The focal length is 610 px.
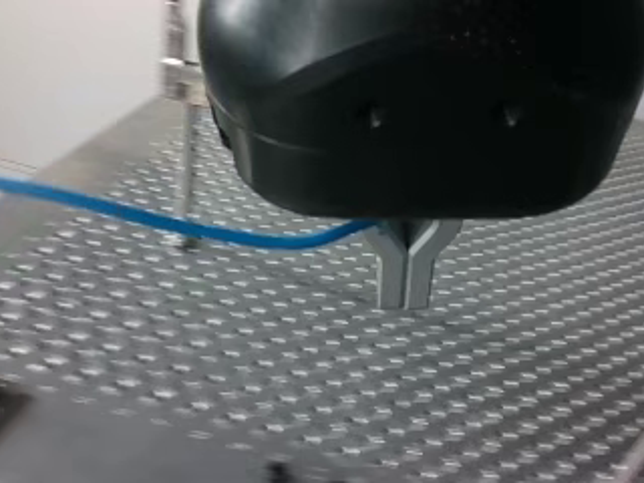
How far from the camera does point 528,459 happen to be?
315mm

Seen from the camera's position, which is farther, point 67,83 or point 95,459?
point 67,83

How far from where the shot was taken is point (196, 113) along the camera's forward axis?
1.227 ft

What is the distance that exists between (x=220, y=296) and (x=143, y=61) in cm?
122.2

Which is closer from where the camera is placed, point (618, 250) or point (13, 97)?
point (618, 250)

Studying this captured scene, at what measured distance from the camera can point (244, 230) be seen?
0.45m

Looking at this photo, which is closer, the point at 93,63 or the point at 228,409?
the point at 228,409

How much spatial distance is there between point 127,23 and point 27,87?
14.06 inches

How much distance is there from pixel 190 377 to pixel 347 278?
13.5 cm

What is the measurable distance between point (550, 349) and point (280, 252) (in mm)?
194

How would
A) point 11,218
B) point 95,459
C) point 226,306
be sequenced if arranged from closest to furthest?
point 95,459
point 226,306
point 11,218

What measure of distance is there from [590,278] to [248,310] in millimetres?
267

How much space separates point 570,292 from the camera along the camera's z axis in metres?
0.45

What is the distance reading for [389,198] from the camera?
0.299ft

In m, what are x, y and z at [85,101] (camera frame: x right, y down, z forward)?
(-0.583, -0.345, 1.567)

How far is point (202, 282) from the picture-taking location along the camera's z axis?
1.298ft

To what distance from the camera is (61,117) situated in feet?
5.28

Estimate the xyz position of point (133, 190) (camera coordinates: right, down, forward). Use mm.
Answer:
(-142, -39, 474)

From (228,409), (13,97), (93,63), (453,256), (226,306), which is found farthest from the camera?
(13,97)

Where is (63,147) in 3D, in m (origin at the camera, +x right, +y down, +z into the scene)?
(-0.675, -0.244, 1.658)

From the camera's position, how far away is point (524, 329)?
1.320ft

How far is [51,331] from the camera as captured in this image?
1.124 feet

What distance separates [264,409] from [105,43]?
1357 mm
